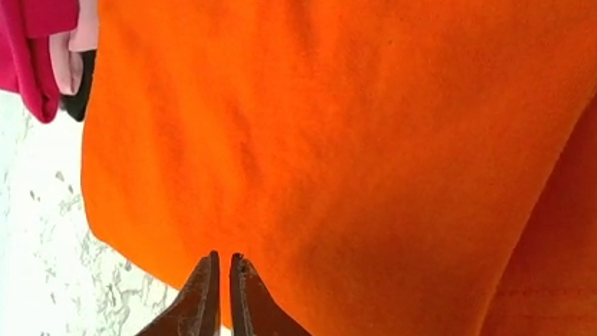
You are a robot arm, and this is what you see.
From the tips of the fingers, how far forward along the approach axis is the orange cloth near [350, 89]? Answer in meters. 0.041 meters
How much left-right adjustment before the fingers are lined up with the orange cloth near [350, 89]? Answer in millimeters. 35 millimeters right
